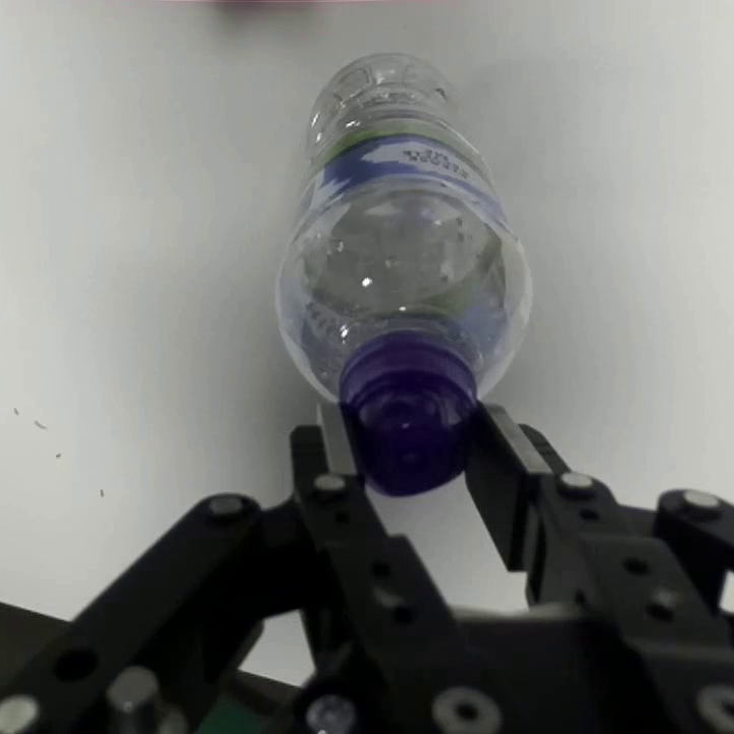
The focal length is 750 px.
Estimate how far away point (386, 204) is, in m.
0.19
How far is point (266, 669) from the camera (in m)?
0.63
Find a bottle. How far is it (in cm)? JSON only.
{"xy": [405, 256], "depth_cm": 19.1}
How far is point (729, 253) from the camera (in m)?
0.42
